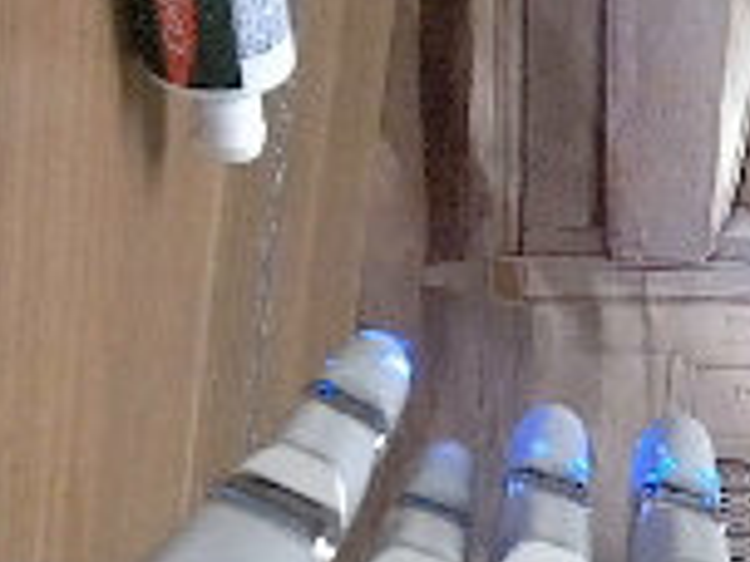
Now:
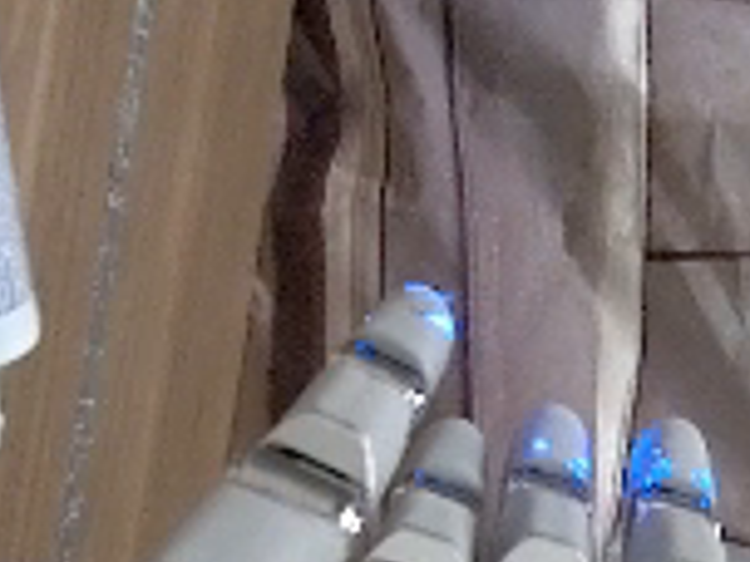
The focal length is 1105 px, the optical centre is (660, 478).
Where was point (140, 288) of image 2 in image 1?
out of view
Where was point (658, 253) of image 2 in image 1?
out of view
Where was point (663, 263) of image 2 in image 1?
out of view
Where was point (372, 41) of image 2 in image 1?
out of view
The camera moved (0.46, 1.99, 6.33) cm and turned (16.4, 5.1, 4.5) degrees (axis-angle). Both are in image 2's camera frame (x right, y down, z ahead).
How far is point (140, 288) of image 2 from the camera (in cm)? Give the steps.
Same point in image 1: out of view, so can't triangulate
Estimated depth: about 42.7 cm
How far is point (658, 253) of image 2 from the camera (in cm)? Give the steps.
Same point in image 1: out of view, so can't triangulate
Estimated depth: about 66.8 cm
